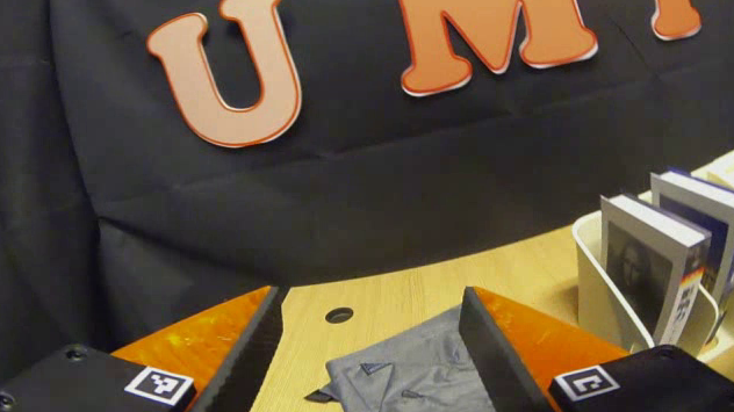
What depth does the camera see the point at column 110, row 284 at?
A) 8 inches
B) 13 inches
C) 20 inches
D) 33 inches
D)
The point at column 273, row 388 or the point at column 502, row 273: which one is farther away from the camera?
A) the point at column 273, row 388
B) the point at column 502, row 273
B)
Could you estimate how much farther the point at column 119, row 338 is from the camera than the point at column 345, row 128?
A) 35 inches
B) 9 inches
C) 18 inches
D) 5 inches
D)
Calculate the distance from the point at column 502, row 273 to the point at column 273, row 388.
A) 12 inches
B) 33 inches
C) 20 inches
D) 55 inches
C)
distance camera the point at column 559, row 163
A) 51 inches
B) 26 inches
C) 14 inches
B)
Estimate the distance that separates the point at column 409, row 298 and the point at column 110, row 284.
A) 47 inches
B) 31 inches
B)
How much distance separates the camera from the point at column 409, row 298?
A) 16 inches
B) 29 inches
B)
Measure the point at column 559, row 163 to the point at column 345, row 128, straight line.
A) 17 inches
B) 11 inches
A)
